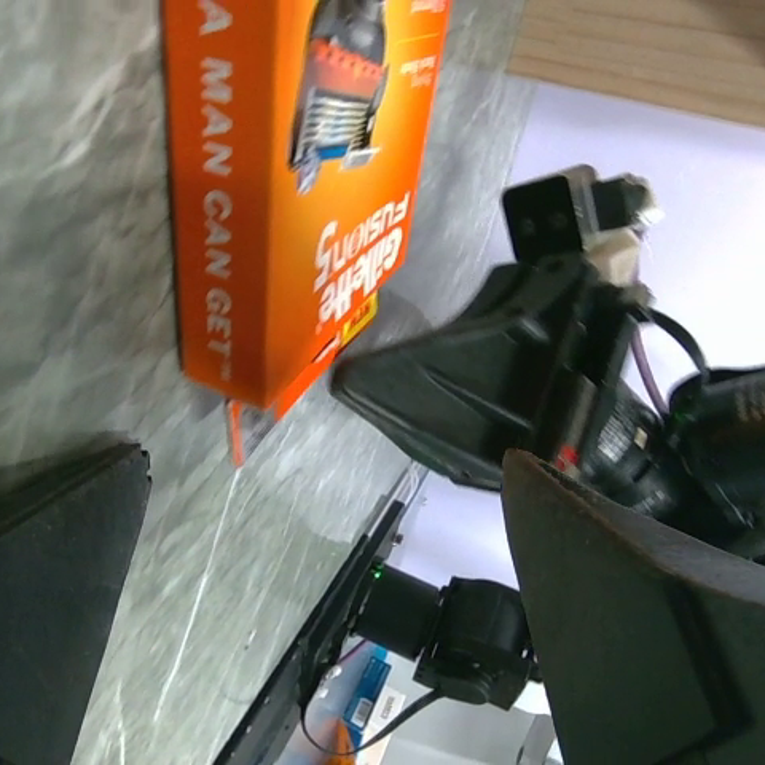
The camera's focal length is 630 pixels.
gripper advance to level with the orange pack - 0.03 m.
